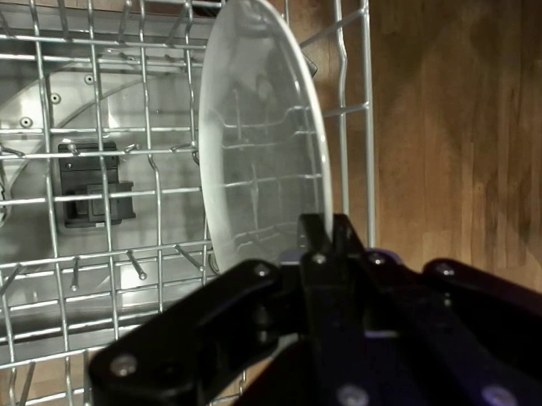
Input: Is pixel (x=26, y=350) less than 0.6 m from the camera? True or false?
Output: true
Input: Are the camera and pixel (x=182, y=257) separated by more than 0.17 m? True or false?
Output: true
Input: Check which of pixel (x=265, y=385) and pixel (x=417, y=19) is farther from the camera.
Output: pixel (x=417, y=19)
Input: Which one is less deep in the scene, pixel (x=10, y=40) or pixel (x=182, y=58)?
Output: pixel (x=10, y=40)
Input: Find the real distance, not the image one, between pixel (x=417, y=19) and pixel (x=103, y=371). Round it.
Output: 1.26 m
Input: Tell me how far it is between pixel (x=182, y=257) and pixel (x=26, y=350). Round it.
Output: 0.15 m
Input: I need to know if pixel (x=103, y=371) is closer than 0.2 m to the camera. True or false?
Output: true
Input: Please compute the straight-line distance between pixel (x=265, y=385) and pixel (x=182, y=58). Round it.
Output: 0.36 m
